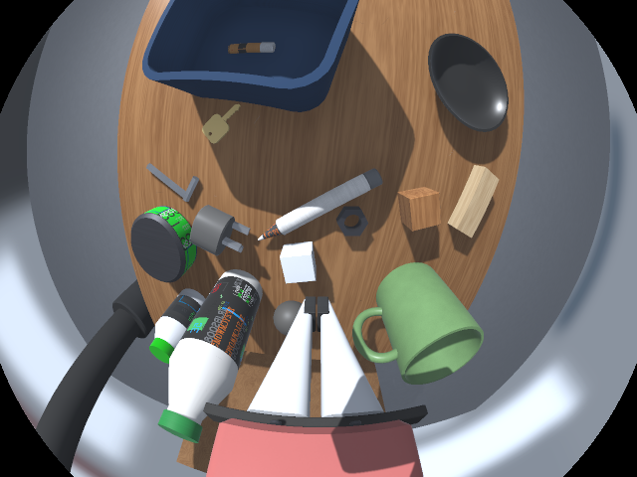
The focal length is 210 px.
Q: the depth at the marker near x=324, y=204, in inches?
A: about 7.3 in
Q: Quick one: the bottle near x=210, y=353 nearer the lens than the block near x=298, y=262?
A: yes
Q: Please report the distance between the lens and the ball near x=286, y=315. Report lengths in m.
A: about 0.213 m
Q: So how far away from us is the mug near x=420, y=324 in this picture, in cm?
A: about 15.2 cm
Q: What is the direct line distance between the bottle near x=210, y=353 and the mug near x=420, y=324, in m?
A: about 0.165 m
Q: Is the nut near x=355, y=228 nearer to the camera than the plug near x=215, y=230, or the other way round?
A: the plug
